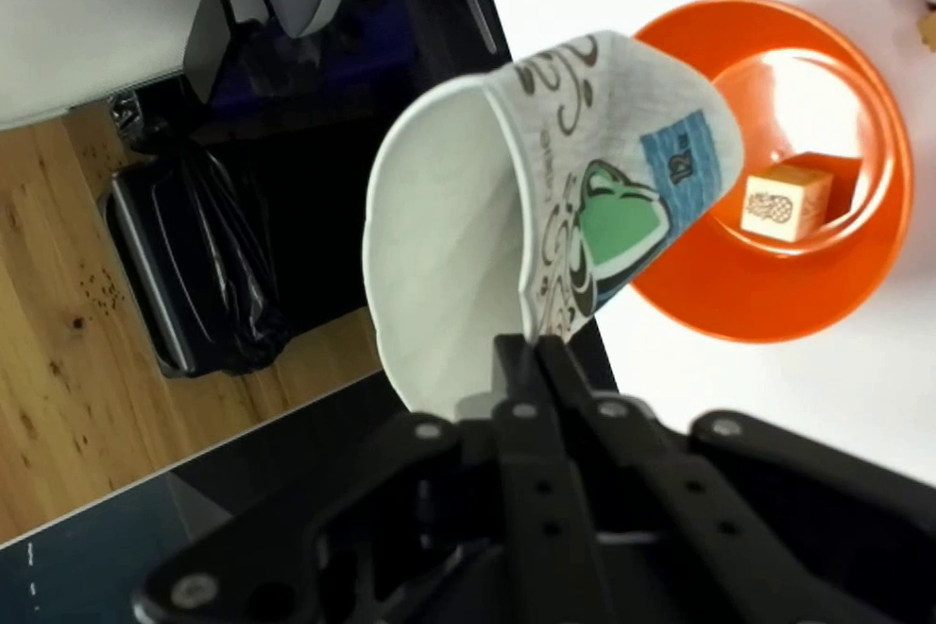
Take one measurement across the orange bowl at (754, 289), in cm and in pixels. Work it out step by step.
Physical size: about 16.3 cm
Edges: (772, 341), (774, 2)
Size in pixels = sqrt((774 - 772)^2 + (341 - 2)^2) = 339 px
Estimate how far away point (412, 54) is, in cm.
170.5
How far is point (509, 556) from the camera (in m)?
0.084
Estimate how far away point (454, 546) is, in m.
0.125
